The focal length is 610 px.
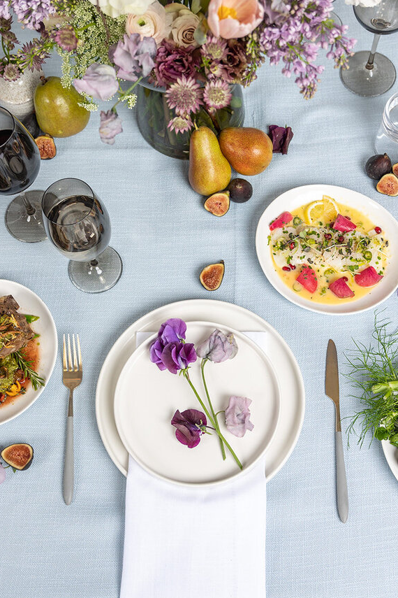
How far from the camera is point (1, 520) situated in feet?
3.62

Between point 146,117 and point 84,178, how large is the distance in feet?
0.62

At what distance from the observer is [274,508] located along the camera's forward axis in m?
1.10

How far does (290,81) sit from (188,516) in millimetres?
945

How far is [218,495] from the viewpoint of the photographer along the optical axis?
108 cm

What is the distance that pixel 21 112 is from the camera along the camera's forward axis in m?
1.31

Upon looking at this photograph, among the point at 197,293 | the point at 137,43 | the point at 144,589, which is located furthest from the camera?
the point at 197,293

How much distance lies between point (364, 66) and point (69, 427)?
1.00m

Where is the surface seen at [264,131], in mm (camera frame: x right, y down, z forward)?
(140, -358, 1318)

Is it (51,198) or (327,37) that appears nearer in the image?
(327,37)

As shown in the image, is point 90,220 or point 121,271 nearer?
point 90,220

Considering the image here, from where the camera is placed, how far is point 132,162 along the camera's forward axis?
1331 mm

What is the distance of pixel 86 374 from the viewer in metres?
1.19

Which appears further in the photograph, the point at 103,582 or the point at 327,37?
the point at 103,582

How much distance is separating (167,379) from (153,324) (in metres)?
0.12

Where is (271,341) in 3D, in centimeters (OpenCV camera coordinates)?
(14, 8, 118)

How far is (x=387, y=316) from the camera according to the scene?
1212 mm

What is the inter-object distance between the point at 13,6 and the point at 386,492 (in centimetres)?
101

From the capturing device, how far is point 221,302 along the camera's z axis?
120 cm

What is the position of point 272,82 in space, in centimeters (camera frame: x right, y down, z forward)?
(17, -48, 138)

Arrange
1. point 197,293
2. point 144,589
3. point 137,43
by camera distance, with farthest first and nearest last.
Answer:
point 197,293, point 144,589, point 137,43

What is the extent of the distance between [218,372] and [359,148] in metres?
0.58

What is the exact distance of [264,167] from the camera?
126cm
